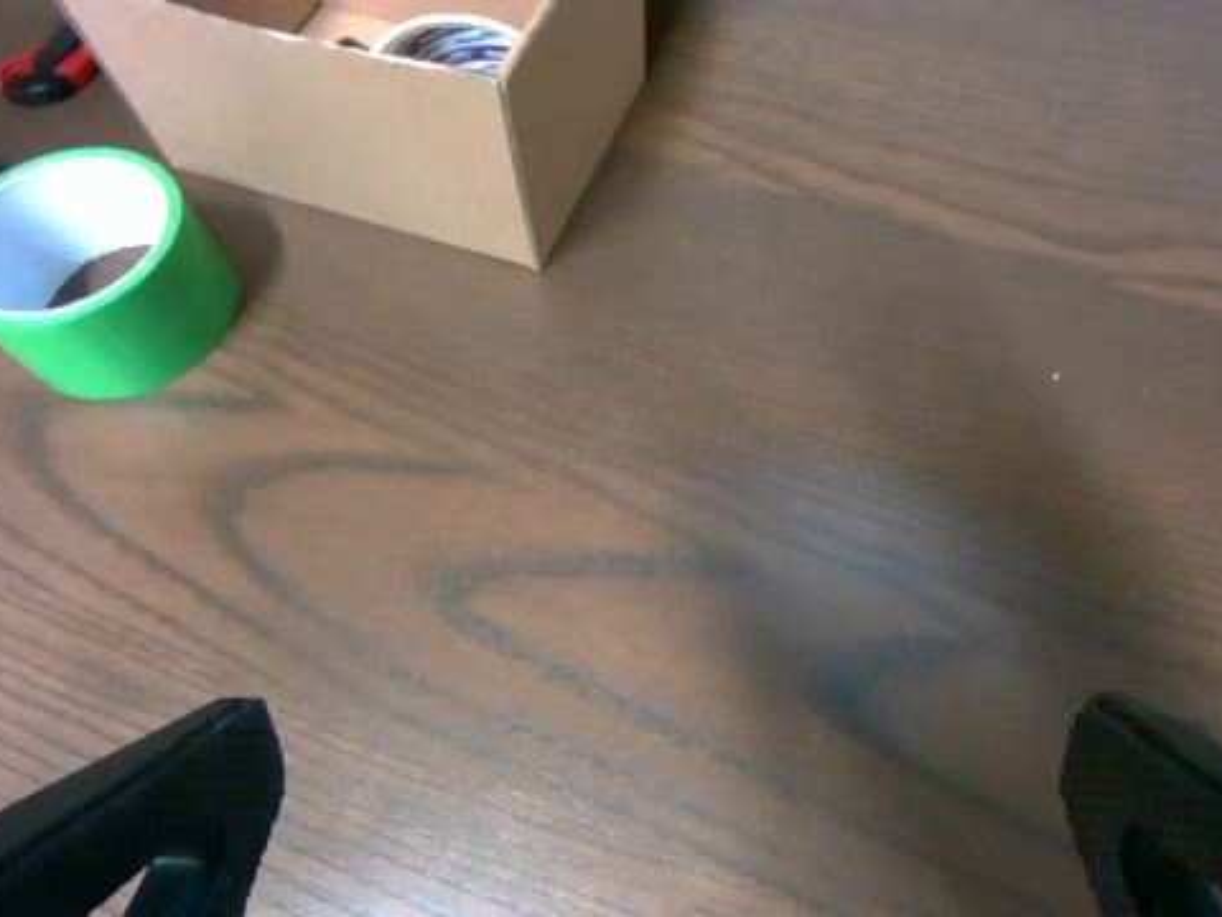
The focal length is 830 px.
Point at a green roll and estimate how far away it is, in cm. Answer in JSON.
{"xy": [82, 205], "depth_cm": 34.1}
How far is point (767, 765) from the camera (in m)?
0.27
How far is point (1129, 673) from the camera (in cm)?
28.3
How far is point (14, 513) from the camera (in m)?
0.31
